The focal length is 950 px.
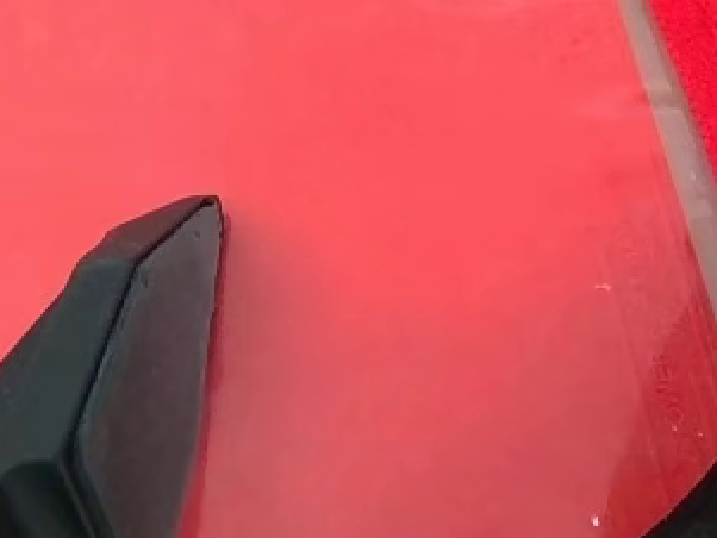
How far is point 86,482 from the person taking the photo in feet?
0.271

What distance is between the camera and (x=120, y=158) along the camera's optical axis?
0.136 meters

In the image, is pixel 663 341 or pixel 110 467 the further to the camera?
pixel 663 341

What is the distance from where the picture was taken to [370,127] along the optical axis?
0.456 ft

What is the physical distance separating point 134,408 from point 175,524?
0.055ft

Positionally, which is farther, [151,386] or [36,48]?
[36,48]

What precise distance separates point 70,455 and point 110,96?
73 millimetres

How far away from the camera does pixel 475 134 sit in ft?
0.458

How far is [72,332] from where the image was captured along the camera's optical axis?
92mm

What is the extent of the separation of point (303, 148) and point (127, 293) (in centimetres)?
4.7

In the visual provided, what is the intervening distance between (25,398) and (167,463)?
23 mm

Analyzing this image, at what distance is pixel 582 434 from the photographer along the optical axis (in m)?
0.127

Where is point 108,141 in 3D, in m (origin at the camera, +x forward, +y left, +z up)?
(0.137, 0.036, 0.018)

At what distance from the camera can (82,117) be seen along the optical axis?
13.8 cm

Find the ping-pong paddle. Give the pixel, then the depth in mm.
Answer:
(136, 44), 142 mm

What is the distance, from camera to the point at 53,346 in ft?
0.296

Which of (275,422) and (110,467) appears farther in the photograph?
(275,422)

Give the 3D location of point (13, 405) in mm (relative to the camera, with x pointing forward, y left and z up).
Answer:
(84, 29, -12)
